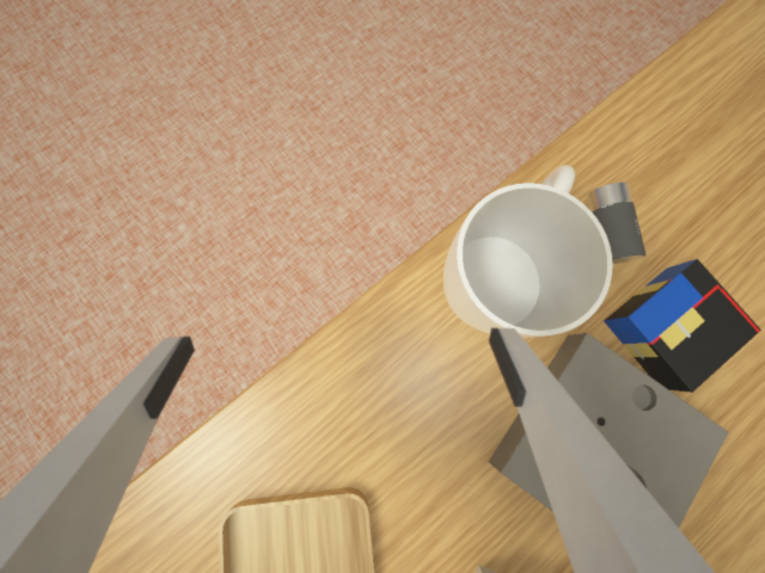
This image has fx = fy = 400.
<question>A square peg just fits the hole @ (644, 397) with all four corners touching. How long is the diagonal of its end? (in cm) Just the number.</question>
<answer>1.5</answer>
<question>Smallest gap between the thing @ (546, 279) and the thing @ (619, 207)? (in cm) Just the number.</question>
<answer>3.7</answer>
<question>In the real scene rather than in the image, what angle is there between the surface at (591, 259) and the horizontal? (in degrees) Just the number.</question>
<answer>89</answer>
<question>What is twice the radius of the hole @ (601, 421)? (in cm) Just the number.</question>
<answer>0.5</answer>
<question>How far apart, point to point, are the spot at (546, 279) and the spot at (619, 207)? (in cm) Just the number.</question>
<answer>6.7</answer>
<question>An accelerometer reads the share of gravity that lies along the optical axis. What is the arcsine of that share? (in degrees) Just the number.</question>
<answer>80</answer>
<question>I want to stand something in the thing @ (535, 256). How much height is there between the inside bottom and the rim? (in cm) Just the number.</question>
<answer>6.7</answer>
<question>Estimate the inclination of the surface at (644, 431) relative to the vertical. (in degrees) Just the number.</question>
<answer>90</answer>
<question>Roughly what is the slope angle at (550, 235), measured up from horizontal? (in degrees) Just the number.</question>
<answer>85</answer>
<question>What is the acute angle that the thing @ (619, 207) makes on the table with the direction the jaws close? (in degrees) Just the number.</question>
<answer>85</answer>
